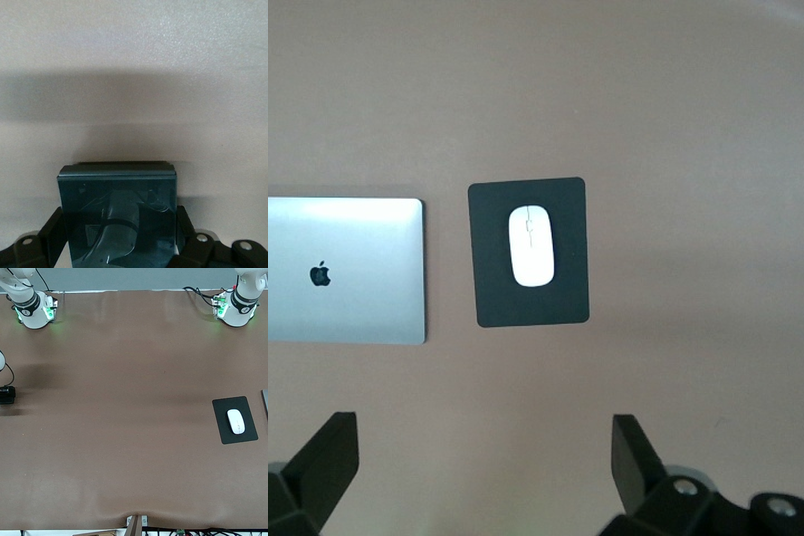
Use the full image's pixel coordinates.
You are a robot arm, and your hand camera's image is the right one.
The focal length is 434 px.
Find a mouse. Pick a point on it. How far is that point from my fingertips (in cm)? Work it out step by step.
Where the fingertips would meet: pixel (484, 436), depth ≈ 16.4 cm
Mouse: pixel (531, 245), depth ≈ 59.1 cm
Ahead = object depth − fingertip depth = 59.1 − 16.4 = 42.7 cm
Right of the fingertips ≈ 3.8 cm
Down from the fingertips ≈ -10.0 cm
Total distance = √(ahead² + right² + down²) = √(42.7² + 3.8² + (-10.0)²) = 44.0 cm
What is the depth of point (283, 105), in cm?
59.5
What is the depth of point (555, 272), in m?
0.63
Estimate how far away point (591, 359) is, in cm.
64.5
